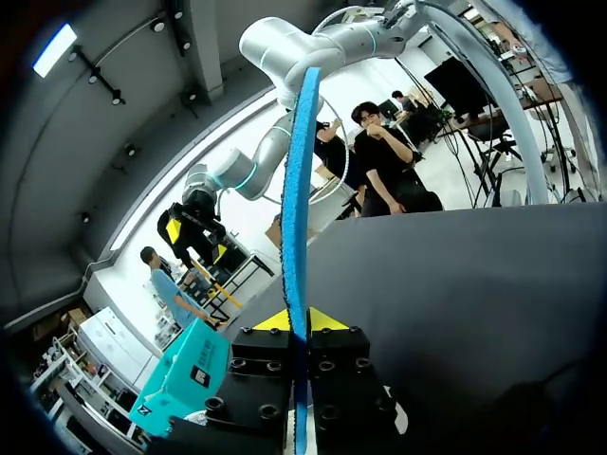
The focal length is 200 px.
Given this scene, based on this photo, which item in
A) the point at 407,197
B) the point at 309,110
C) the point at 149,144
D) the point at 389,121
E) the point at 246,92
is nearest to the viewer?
the point at 309,110

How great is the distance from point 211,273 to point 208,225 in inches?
98.23

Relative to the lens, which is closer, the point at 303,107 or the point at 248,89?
the point at 303,107

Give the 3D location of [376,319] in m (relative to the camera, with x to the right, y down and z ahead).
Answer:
(0.120, 0.143, 0.287)

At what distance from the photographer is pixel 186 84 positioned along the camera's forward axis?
211.0 cm

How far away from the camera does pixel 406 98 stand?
284.7cm

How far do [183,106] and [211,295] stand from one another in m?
3.067

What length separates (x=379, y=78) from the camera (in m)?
3.531

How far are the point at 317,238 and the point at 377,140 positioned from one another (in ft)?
3.002

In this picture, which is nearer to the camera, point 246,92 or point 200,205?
point 200,205

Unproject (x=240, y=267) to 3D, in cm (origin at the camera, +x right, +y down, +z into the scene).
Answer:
(-80.0, 46.7, 250.6)

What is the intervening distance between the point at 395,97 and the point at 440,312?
448.9 cm

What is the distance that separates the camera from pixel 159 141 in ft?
7.784

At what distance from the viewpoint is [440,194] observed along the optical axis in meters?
1.747

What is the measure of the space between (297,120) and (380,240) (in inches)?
18.03

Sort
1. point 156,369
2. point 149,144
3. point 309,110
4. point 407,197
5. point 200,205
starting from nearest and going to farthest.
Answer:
point 309,110 → point 200,205 → point 156,369 → point 407,197 → point 149,144

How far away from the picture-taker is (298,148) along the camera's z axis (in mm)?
74

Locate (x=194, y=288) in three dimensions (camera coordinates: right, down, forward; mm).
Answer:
(-1529, 811, 2502)

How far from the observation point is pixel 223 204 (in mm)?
3004

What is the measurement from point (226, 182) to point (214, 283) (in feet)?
6.183

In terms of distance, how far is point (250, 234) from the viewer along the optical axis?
10.148 feet

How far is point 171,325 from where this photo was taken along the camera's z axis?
8.196ft

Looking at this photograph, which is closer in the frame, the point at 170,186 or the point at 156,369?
the point at 156,369
